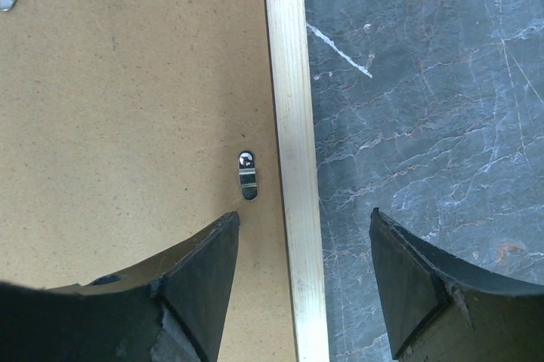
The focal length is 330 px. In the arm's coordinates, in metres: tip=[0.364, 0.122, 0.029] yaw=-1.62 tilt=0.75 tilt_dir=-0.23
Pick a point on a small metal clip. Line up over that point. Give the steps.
Small metal clip: at (245, 160)
Going straight down, the gripper lands at: (300, 213)
Offset right in the image ≈ -0.025 m
Offset up in the image ≈ 0.026 m
Image right, in the arm's axes = (cos(yaw), sin(yaw)) = (cos(-1.62), sin(-1.62)) = (-0.049, -0.999)
Image up, in the arm's axes = (-sin(yaw), cos(yaw)) = (0.999, -0.049)
Move = offset right * image right + offset up * image up = -0.025 * (-0.049, -0.999) + 0.026 * (0.999, -0.049) = (0.027, 0.024) m
New position = tip + move = (0.364, 0.122) + (0.027, 0.024) = (0.391, 0.146) m
Length of the move = sqrt(0.027^2 + 0.024^2) = 0.036 m
Lined up to begin with (within 0.02 m)? 0.036 >= 0.02, so no
